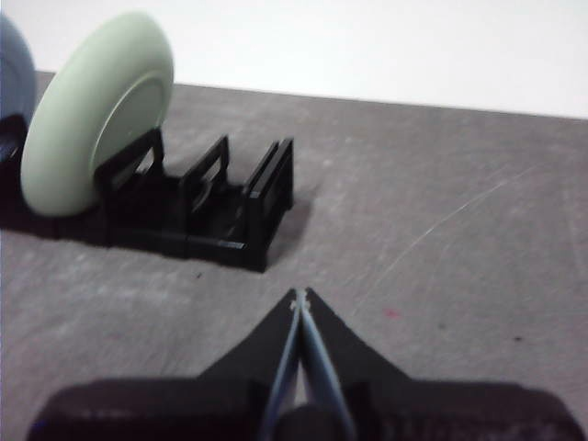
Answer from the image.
**Question:** Please tell me the depth of the surface at x=557, y=199 as seen from the camera. Tell me briefly.
**Answer:** Estimated at 46.2 centimeters.

**Question:** For this image, determine the depth of the surface at x=526, y=332. Tell me briefly.
**Answer:** Maybe 30.2 centimeters.

**Question:** Please tell me the depth of the surface at x=501, y=20 as seen from the camera. Tell me briefly.
**Answer:** I'd say 65.1 centimeters.

**Question:** Which is farther out, the surface at x=208, y=234 or the surface at x=566, y=168? Tell me briefly.
**Answer:** Probably the surface at x=566, y=168.

**Question:** I'm trying to tell which is farther from the camera, the surface at x=236, y=78 or the surface at x=289, y=142. Tell me briefly.
**Answer:** The surface at x=236, y=78 is the more distant one.

